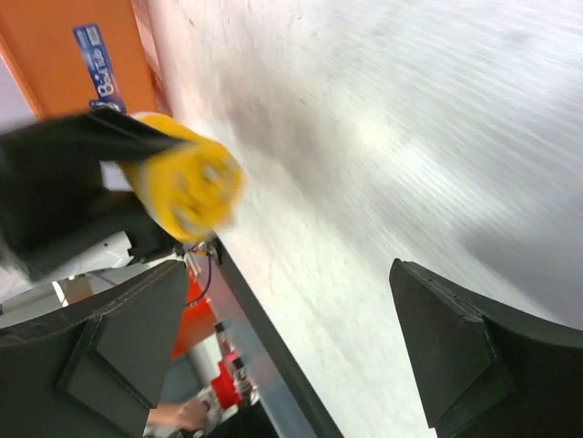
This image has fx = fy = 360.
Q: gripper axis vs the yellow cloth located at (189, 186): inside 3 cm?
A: no
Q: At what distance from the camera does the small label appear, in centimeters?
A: From the viewpoint of this photo, the small label is 41.9 cm away.
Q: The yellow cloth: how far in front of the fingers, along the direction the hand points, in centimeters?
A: To be level with the yellow cloth, the gripper must still advance 7.4 cm.
